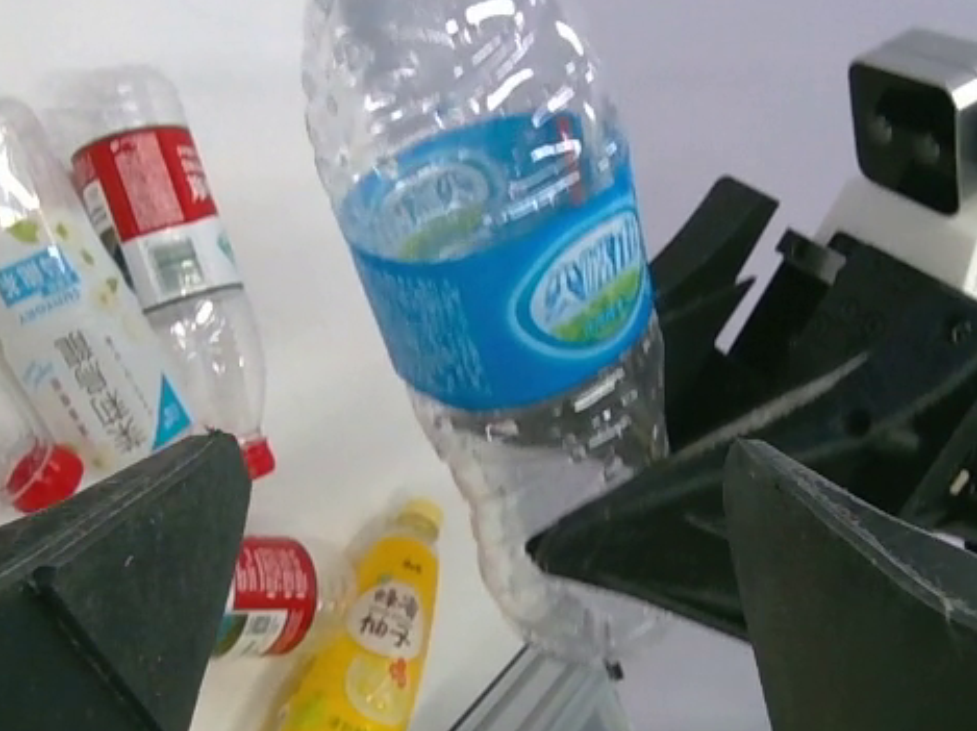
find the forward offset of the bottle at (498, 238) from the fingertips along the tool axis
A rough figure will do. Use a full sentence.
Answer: Looking down the gripper's axis, the fingertips are behind the bottle at (498, 238) by 0.05 m.
